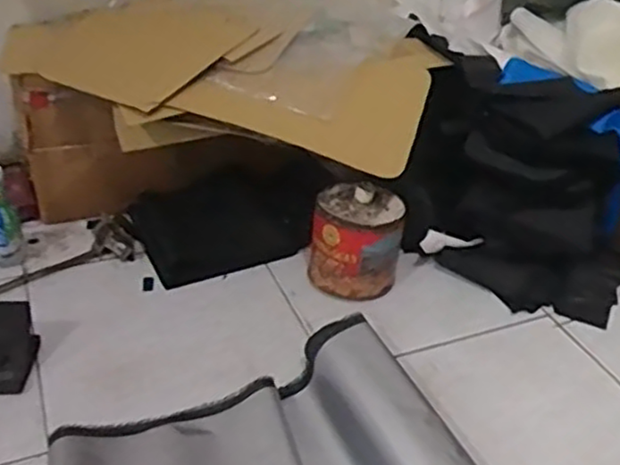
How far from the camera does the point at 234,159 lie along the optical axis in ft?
4.104

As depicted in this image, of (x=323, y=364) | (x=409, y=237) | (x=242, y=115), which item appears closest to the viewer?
(x=323, y=364)

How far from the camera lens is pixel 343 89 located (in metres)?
1.173

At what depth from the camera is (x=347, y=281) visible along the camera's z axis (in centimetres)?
115.4

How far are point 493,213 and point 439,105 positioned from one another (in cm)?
20.8

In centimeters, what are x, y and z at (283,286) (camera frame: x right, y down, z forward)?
(-4.5, 9.1, 121.4)

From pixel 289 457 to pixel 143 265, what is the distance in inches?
18.65

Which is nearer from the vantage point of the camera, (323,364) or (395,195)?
(323,364)

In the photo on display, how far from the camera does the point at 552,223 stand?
1224 millimetres

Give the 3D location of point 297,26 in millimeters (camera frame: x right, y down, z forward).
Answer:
(-23, -367, 1270)

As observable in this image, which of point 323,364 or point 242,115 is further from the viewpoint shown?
point 242,115

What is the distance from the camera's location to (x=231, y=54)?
3.870 feet

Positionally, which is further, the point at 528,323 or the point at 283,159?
the point at 283,159

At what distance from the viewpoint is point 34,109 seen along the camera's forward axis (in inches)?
45.68

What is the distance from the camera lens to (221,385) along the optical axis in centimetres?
101.7

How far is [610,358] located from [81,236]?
900 mm

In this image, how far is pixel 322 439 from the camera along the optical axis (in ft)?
3.008

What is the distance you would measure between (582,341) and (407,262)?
12.53 inches

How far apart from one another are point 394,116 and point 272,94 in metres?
0.197

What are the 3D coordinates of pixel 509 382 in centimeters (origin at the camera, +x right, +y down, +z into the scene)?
(29.1, 21.9, 103.1)

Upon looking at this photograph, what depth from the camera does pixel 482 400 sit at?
3.268ft

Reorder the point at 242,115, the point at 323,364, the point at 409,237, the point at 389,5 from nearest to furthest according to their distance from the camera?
the point at 323,364
the point at 242,115
the point at 409,237
the point at 389,5

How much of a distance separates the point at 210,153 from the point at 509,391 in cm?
61.1
